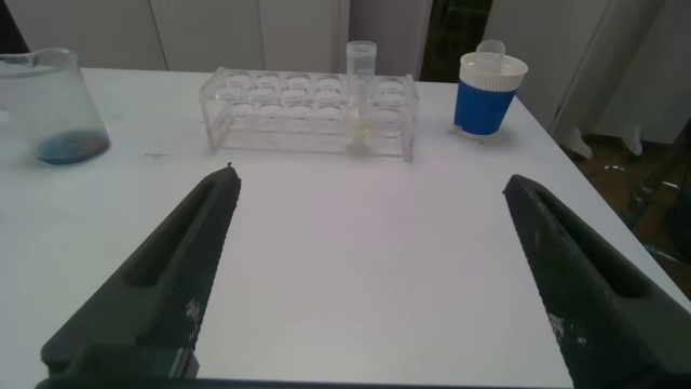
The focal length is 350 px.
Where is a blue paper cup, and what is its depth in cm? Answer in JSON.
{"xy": [488, 88], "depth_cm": 40.9}
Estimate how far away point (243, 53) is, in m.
1.35
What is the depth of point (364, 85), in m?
0.38
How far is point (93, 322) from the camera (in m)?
0.07
